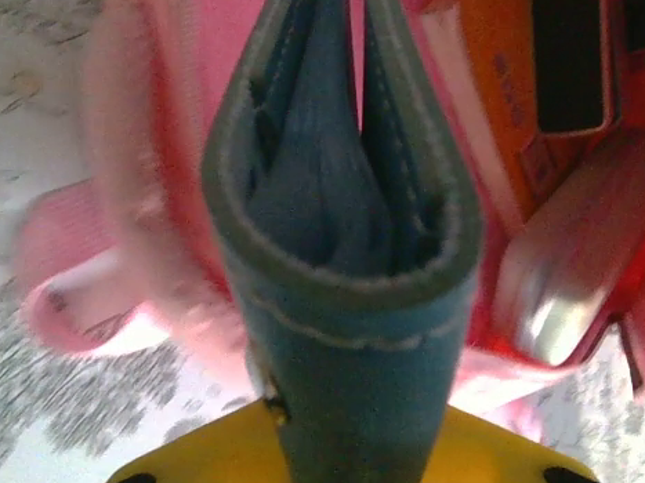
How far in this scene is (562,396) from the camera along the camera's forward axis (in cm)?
42.5

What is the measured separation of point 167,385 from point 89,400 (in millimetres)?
29

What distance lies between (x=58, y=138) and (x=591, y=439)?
47.8cm

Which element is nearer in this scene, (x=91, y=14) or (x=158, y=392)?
(x=91, y=14)

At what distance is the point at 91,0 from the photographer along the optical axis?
0.184 metres

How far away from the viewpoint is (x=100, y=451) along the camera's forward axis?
194 mm

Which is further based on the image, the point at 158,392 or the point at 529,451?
the point at 158,392

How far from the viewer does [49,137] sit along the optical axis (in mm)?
178

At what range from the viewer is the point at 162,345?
20.7 centimetres

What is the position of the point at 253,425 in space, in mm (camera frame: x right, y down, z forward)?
(-10, 26, 79)

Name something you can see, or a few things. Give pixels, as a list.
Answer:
- orange book (500,117)
- silvery case (569,269)
- teal wallet (343,255)

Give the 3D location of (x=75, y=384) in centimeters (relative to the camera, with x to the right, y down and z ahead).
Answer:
(-8.4, 4.9, 18.7)

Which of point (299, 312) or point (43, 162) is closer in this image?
point (299, 312)

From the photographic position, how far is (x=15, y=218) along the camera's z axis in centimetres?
17.3

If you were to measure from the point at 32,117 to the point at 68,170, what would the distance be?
0.020 metres

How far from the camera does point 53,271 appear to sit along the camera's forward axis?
18.1 centimetres

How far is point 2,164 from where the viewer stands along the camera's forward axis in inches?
6.67

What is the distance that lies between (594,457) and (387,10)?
0.513 meters
